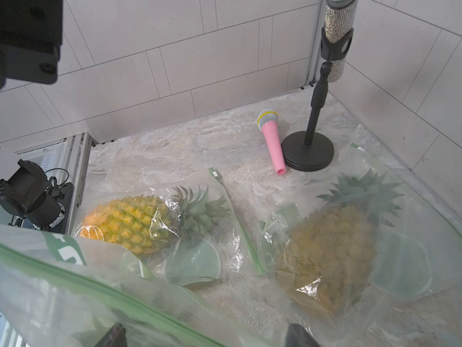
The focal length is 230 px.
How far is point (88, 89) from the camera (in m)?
0.657
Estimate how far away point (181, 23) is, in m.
0.587
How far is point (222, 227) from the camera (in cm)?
46.1
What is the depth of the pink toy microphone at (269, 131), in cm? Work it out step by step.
True span ≈ 15.6 cm
Edges: (266, 109), (275, 171)
Span in pixels = √((275 - 266)² + (171 - 109)²) = 63 px
Distance = focal length · true span / span in pixels = 230 · 15.6 / 63 = 57.0 cm
